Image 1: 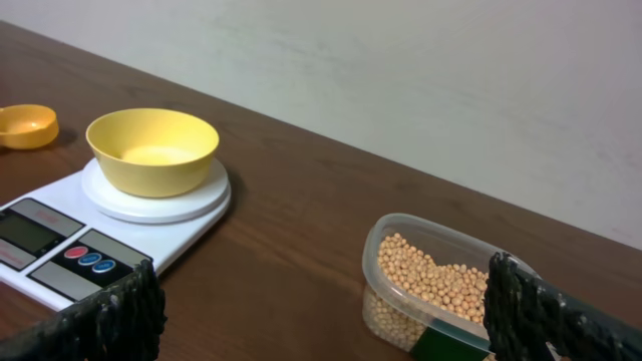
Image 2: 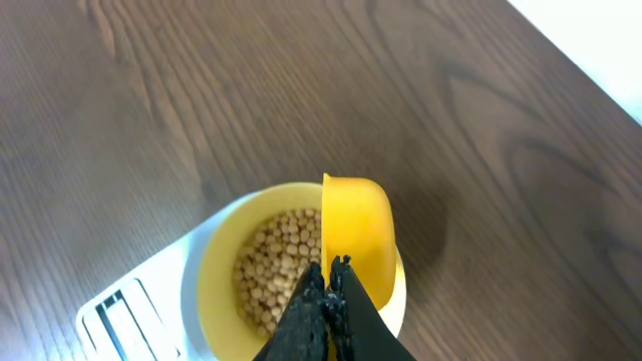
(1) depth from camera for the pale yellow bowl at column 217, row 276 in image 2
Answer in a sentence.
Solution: Measured from the camera, the pale yellow bowl at column 217, row 276 in image 2 is 20.1 centimetres away.
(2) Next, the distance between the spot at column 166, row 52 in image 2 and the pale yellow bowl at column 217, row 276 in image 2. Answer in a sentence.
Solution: The real-world distance between the spot at column 166, row 52 in image 2 and the pale yellow bowl at column 217, row 276 in image 2 is approximately 23.5 centimetres.
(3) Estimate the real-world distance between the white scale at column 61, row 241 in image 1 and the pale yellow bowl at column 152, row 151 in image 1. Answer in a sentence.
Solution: The estimated distance from the pale yellow bowl at column 152, row 151 in image 1 to the white scale at column 61, row 241 in image 1 is 12.3 centimetres.
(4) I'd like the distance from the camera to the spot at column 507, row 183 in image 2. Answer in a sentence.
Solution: The distance between the lens and the spot at column 507, row 183 in image 2 is 28.1 centimetres.
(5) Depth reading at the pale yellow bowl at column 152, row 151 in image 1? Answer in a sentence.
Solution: Along the camera's viewing axis, the pale yellow bowl at column 152, row 151 in image 1 is 35.3 centimetres out.
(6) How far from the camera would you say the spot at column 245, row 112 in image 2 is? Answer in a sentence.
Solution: The spot at column 245, row 112 in image 2 has a depth from the camera of 30.1 centimetres.
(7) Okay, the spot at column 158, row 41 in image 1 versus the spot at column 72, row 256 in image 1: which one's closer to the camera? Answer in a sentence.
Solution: Between the spot at column 158, row 41 in image 1 and the spot at column 72, row 256 in image 1, the one closer to the camera is the spot at column 72, row 256 in image 1.
